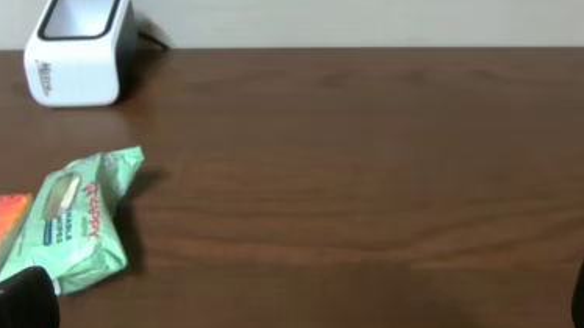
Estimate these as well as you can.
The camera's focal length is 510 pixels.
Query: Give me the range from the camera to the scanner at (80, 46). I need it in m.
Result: 0.465 meters
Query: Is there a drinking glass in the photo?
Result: No, there isn't.
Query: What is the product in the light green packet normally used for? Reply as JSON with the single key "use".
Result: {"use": "wiping things clean"}
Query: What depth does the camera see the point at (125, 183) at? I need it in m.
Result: 0.354 meters
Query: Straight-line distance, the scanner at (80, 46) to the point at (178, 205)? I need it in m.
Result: 0.202 meters
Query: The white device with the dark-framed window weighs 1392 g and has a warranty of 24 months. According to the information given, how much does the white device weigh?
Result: The white device weighs 1392 g.
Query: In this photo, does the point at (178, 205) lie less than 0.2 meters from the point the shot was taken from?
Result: Nope
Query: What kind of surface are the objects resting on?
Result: A brown wooden surface
